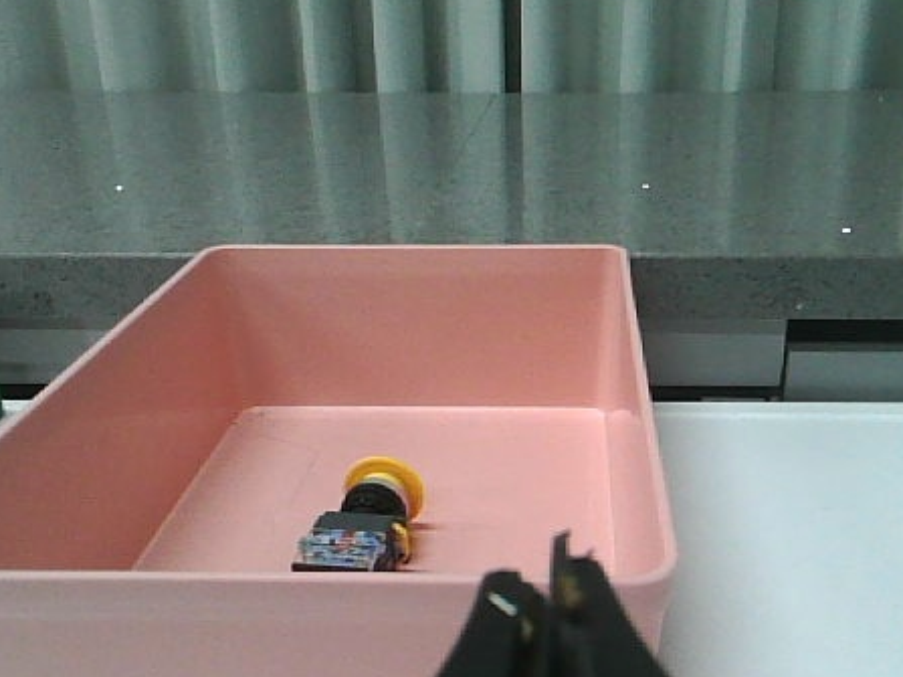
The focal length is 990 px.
estimated depth of the pink bin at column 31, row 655 = 0.295 metres.
the pink bin left/right from fingers = 0.150 metres to the left.
the pink bin vertical displacement from end effector boresight, wrist camera = 0.111 metres down.
